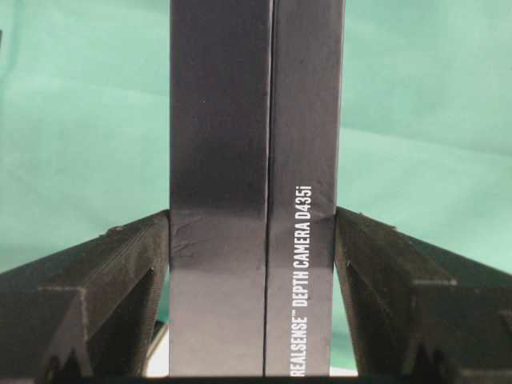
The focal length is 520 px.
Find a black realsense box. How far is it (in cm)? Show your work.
Location: (221, 44)
Endpoints: (171, 188), (266, 188)
Size in the image = 266 - 171 = 95 px
True size ~ 2.7 cm
Distance from the camera = focal length * true size / size in the image = 520 * 2.7 / 95 = 14.8 cm
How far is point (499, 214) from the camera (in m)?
0.473
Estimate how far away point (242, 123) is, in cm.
14.4
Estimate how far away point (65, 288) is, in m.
0.093
